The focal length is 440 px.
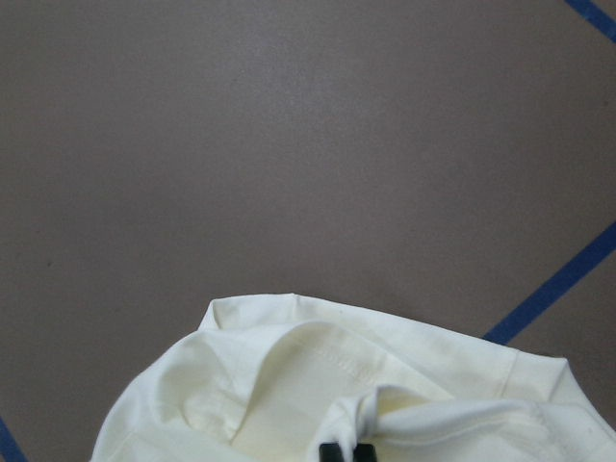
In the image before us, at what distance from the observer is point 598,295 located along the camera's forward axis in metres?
0.219

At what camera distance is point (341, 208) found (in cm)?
24.3

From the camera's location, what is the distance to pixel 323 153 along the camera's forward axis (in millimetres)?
250

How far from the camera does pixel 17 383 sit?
0.806ft

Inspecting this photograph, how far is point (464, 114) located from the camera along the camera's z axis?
9.63 inches

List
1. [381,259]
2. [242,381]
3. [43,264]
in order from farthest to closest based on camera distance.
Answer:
1. [43,264]
2. [381,259]
3. [242,381]

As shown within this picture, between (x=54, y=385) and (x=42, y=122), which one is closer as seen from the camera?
(x=54, y=385)

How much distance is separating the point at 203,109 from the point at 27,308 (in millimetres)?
153

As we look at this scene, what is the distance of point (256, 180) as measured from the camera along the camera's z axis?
0.251 metres

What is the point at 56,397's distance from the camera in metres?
0.241

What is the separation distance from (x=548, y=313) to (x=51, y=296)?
0.876 feet

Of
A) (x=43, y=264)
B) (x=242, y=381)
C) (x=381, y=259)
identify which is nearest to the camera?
(x=242, y=381)

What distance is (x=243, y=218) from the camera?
0.814 feet

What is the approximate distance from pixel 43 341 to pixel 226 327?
107mm

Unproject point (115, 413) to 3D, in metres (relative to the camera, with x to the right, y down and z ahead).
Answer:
(-0.092, 0.088, 0.212)

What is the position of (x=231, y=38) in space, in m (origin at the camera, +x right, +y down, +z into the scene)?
(-0.047, -0.116, 0.270)

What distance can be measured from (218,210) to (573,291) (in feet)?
0.623

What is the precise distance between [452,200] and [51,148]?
0.238 m

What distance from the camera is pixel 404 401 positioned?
20.5cm

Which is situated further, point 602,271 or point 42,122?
point 42,122

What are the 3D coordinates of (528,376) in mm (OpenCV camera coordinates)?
(102, 69, 207)

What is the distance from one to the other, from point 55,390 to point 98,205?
105 mm

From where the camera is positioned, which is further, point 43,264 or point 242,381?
point 43,264
